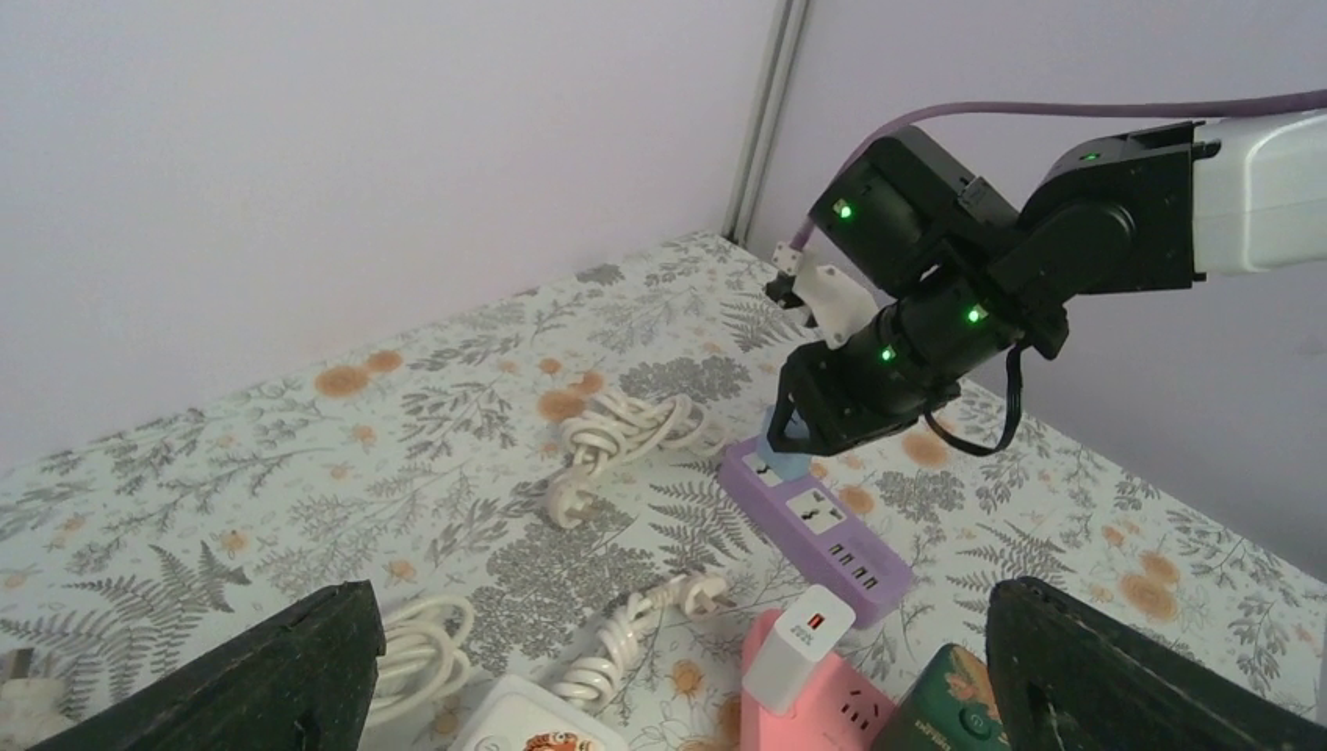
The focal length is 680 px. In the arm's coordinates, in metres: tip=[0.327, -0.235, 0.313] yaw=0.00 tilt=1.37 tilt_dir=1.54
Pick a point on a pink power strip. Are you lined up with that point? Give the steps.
Pink power strip: at (836, 718)
Spot straight below the gripper: below the picture
Offset right in the picture ~ 0.132 m
Offset up in the picture ~ 0.125 m
Picture right, in the arm's axes = (cos(yaw), sin(yaw)) = (cos(0.00), sin(0.00)) = (1.000, 0.000)
Picture up, in the arm's axes = (-sin(yaw), cos(yaw)) = (0.000, 1.000)
Move = offset right * picture right + offset up * picture up = 0.132 * (1.000, 0.000) + 0.125 * (0.000, 1.000) = (0.132, 0.125) m
Goal = tip + move = (0.327, -0.235) + (0.132, 0.125) = (0.459, -0.110) m
Length of the move = sqrt(0.132**2 + 0.125**2) = 0.182 m
Lined up (within 0.02 m)? 0.182 >= 0.02, so no
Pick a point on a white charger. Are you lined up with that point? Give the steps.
White charger: at (812, 625)
Spot straight below the gripper: below the picture
Offset right in the picture ~ 0.107 m
Offset up in the picture ~ 0.147 m
Picture right, in the arm's axes = (cos(yaw), sin(yaw)) = (cos(0.00), sin(0.00)) = (1.000, 0.000)
Picture up, in the arm's axes = (-sin(yaw), cos(yaw)) = (0.000, 1.000)
Move = offset right * picture right + offset up * picture up = 0.107 * (1.000, 0.000) + 0.147 * (0.000, 1.000) = (0.107, 0.147) m
Goal = tip + move = (0.327, -0.235) + (0.107, 0.147) = (0.434, -0.088) m
Length of the move = sqrt(0.107**2 + 0.147**2) = 0.182 m
Lined up (within 0.02 m)? 0.182 >= 0.02, so no
